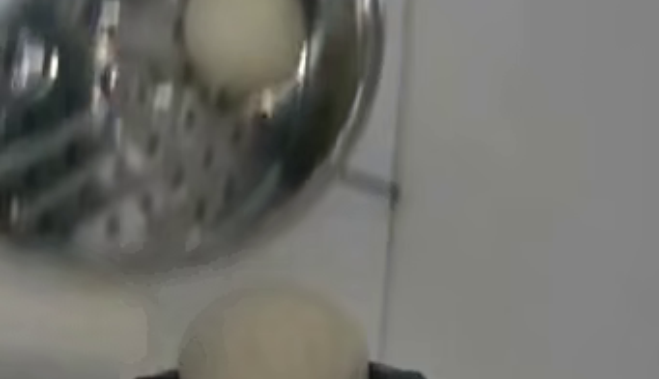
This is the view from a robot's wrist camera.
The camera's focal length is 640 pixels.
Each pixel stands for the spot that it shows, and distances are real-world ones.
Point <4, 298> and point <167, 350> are 244 mm apart.
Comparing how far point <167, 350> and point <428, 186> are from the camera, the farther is point <428, 186>.
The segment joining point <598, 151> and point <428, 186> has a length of 159 mm.
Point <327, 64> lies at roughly 367 mm from the camera.
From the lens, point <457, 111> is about 587 mm away.
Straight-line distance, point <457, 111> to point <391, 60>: 95 mm.
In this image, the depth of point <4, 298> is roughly 251 mm.
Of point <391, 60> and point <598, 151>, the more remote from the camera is point <391, 60>.
